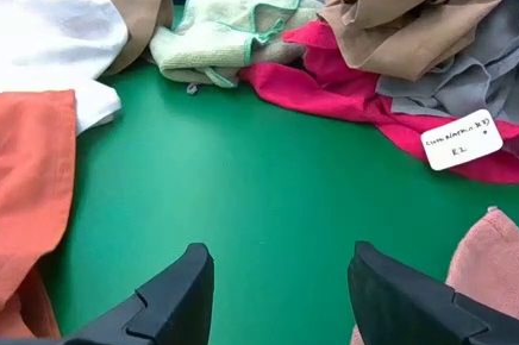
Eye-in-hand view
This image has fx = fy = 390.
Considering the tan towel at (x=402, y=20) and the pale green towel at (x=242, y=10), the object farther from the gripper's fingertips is the pale green towel.
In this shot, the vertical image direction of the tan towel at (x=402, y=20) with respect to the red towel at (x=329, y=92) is up.
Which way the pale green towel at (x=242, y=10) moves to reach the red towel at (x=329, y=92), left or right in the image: right.
